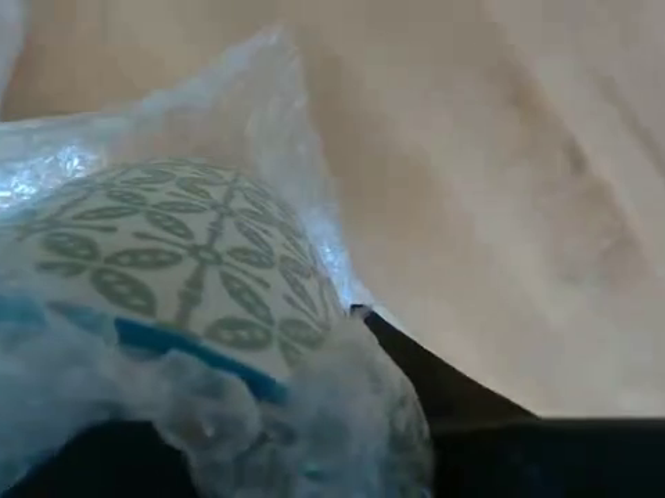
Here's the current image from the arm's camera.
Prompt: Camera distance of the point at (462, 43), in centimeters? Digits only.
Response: 16

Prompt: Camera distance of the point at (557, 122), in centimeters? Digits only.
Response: 17

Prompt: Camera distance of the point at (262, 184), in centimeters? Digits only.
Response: 16

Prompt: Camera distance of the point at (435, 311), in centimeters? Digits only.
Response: 19

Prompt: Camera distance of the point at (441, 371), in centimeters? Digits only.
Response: 7

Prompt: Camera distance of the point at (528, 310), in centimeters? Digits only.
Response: 19

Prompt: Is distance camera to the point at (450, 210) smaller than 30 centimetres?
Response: Yes

